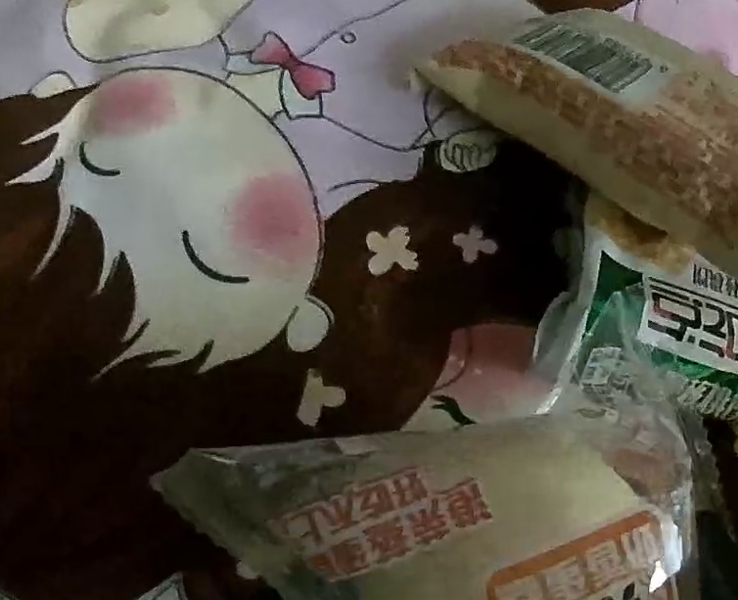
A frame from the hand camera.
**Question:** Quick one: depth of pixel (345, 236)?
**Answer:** about 145 millimetres

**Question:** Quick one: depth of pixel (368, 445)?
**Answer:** about 99 millimetres

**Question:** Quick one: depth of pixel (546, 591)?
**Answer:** about 77 millimetres

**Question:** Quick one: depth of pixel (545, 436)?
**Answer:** about 94 millimetres

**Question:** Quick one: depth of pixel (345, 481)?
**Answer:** about 93 millimetres

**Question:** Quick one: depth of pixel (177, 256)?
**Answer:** about 137 millimetres

